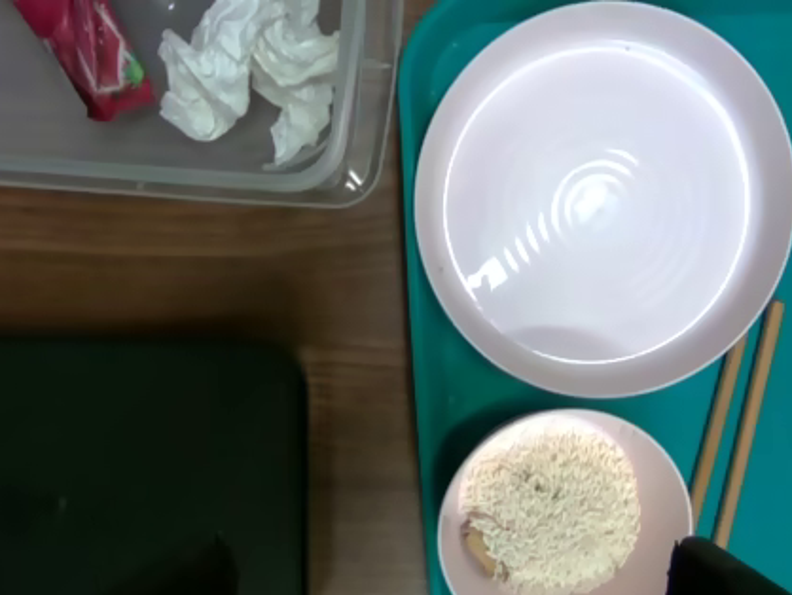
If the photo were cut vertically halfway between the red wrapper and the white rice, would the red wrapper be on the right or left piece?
Left
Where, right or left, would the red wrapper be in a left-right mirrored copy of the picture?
Right
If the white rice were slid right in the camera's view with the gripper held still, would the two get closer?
No
